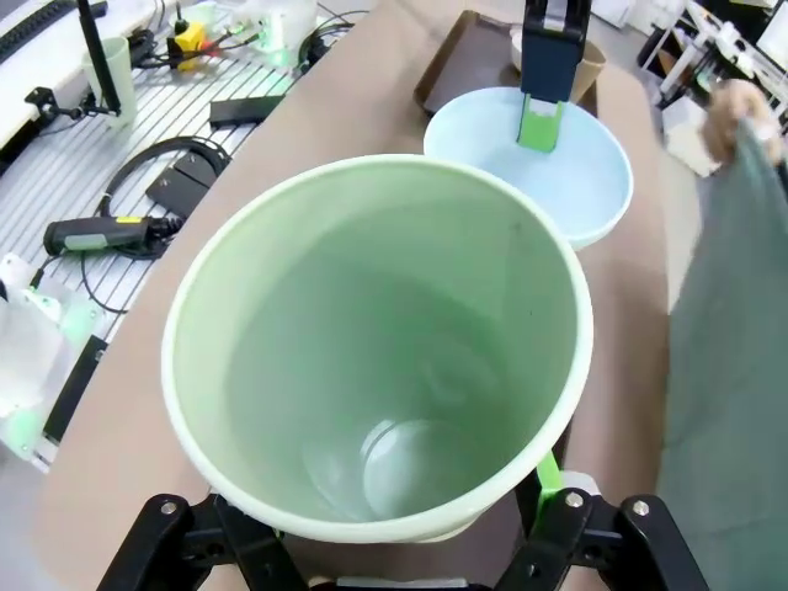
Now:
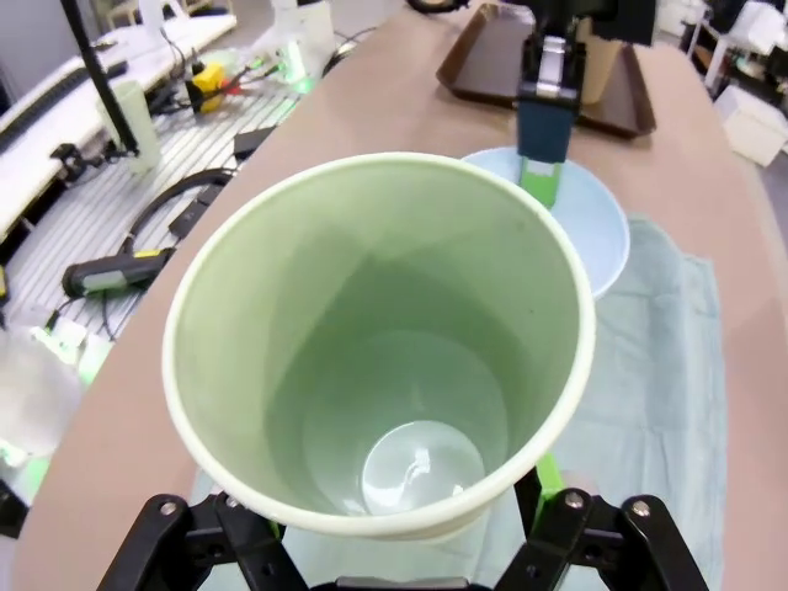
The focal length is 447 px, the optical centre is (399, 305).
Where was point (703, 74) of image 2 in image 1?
[661, 78]
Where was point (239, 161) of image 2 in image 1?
[214, 130]
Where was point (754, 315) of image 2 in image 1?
[642, 347]
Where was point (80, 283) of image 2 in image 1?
[61, 242]
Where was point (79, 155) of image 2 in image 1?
[55, 102]
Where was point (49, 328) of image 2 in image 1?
[34, 286]
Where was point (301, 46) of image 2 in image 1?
[284, 19]
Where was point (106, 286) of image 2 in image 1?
[87, 247]
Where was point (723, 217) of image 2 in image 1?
[635, 259]
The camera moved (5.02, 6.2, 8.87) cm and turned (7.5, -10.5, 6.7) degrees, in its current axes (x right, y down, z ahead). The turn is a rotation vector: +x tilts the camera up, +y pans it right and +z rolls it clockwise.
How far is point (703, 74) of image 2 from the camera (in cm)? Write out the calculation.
In image 1: (661, 78)
Lens distortion: too large to triangulate
Depth by eye ≈ 246.7 cm
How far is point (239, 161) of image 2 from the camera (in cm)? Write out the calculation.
In image 1: (214, 130)
Lens distortion: too large to triangulate
Depth by eye ≈ 69.2 cm
